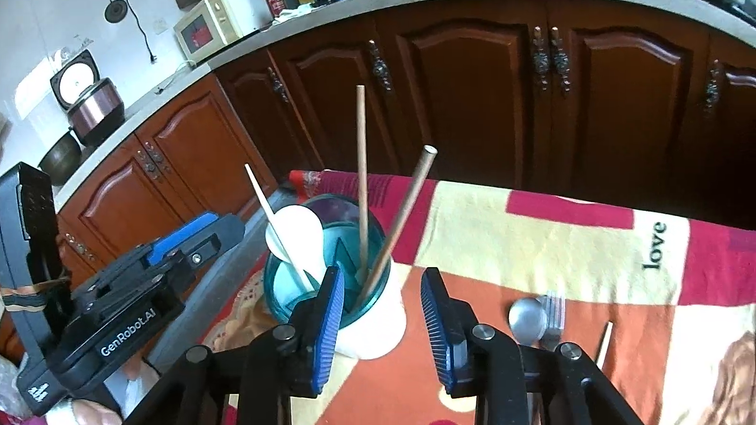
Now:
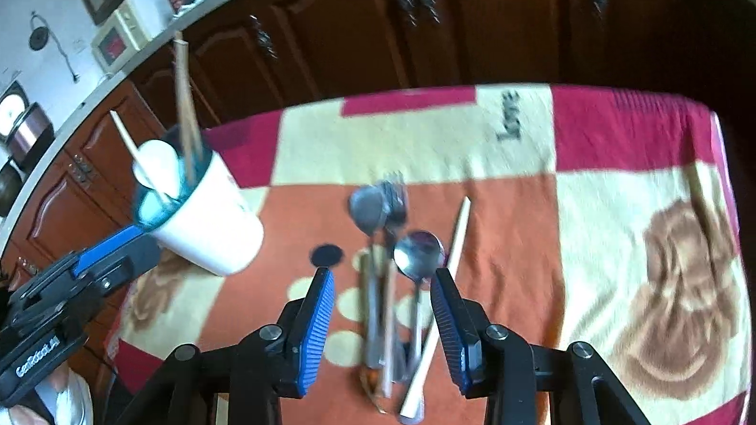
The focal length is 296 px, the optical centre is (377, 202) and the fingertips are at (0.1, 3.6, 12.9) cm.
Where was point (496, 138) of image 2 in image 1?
[642, 267]
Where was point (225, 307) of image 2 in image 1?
[357, 396]
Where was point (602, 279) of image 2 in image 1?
[685, 400]
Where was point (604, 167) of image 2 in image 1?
[709, 303]
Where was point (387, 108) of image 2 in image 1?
[555, 216]
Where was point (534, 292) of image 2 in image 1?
[642, 409]
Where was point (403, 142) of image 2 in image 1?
[563, 255]
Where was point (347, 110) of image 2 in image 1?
[513, 207]
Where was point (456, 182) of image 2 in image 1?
[603, 304]
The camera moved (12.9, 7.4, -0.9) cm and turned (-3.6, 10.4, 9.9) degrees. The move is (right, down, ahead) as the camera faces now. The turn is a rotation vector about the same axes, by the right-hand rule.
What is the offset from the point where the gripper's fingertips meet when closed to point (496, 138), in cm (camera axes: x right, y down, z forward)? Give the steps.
Same point in image 1: (642, 267)
Lens distortion: too large to triangulate
Depth by eye ≈ 27.9 cm
Right of the camera ≈ 12.2 cm
Down from the camera ≈ -6.6 cm
Offset = (right, down, depth) − fingertips = (12.2, -6.6, 27.9) − (0.1, 3.6, 12.9) = (12.1, -10.2, 15.0) cm
Would the fingertips close on that exact spot? no
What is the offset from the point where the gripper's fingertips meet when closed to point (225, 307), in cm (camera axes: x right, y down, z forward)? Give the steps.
Same point in image 1: (357, 396)
Lens distortion: too large to triangulate
Depth by eye ≈ 27.6 cm
Right of the camera ≈ -16.4 cm
Down from the camera ≈ 11.3 cm
Offset = (right, down, depth) − fingertips = (-16.4, 11.3, 27.6) − (0.1, 3.6, 12.9) = (-16.5, 7.7, 14.7) cm
Would the fingertips close on that exact spot? no
